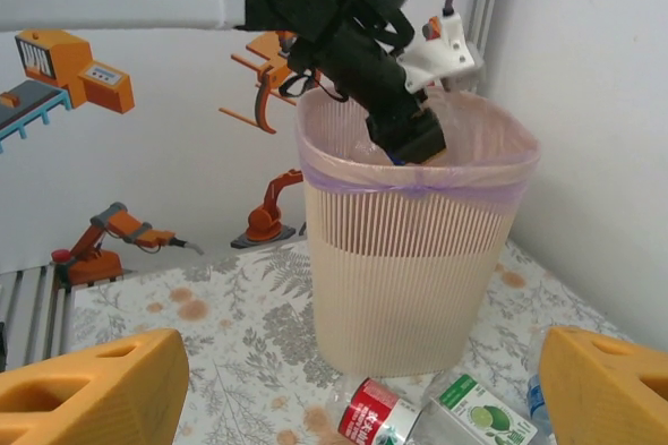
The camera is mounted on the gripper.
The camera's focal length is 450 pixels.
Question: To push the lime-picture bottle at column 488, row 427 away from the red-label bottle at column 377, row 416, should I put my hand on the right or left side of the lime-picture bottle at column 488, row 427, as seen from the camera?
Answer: Left.

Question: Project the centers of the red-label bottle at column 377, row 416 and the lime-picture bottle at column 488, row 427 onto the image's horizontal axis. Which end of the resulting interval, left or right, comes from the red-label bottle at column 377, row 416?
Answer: Left.

